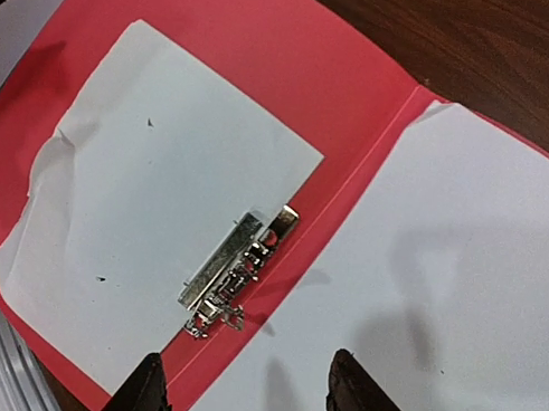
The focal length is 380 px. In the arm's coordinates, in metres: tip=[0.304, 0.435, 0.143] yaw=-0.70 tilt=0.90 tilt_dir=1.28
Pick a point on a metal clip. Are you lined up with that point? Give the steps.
Metal clip: at (209, 295)
Where the gripper would land if lowered straight down: (338, 339)
Error right in the image ≈ -0.073 m
Error up in the image ≈ 0.028 m
Image right, in the arm's axes = (cos(yaw), sin(yaw)) = (cos(-0.70), sin(-0.70)) = (0.765, -0.644)
Image up, in the arm's axes = (-sin(yaw), cos(yaw)) = (0.644, 0.765)
Move = error right × image right + error up × image up = -0.073 × (0.765, -0.644) + 0.028 × (0.644, 0.765) = (-0.038, 0.068) m
Target = tip + move = (0.304, 0.435) + (-0.038, 0.068) = (0.266, 0.503) m
Distance to move = √((-0.038)² + 0.068²) = 0.078 m
Lined up (within 0.02 m)? 0.078 ≥ 0.02, so no
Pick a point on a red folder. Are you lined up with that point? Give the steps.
Red folder: at (242, 19)
Where the gripper would land if lowered straight down: (338, 339)
Error right in the image ≈ -0.029 m
Error up in the image ≈ 0.185 m
Image right, in the arm's axes = (cos(yaw), sin(yaw)) = (cos(-0.70), sin(-0.70)) = (0.765, -0.644)
Image up, in the arm's axes = (-sin(yaw), cos(yaw)) = (0.644, 0.765)
Move = error right × image right + error up × image up = -0.029 × (0.765, -0.644) + 0.185 × (0.644, 0.765) = (0.097, 0.160) m
Target = tip + move = (0.304, 0.435) + (0.097, 0.160) = (0.401, 0.595) m
Distance to move = √(0.097² + 0.160²) = 0.187 m
Lined up (within 0.02 m)? 0.187 ≥ 0.02, so no
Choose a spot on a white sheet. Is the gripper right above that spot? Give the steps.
White sheet: at (162, 153)
Where the gripper would land if lowered straight down: (338, 339)
Error right in the image ≈ -0.089 m
Error up in the image ≈ 0.110 m
Image right, in the arm's axes = (cos(yaw), sin(yaw)) = (cos(-0.70), sin(-0.70)) = (0.765, -0.644)
Image up, in the arm's axes = (-sin(yaw), cos(yaw)) = (0.644, 0.765)
Move = error right × image right + error up × image up = -0.089 × (0.765, -0.644) + 0.110 × (0.644, 0.765) = (0.003, 0.141) m
Target = tip + move = (0.304, 0.435) + (0.003, 0.141) = (0.307, 0.576) m
Distance to move = √(0.003² + 0.141²) = 0.141 m
Lined up (within 0.02 m)? 0.141 ≥ 0.02, so no
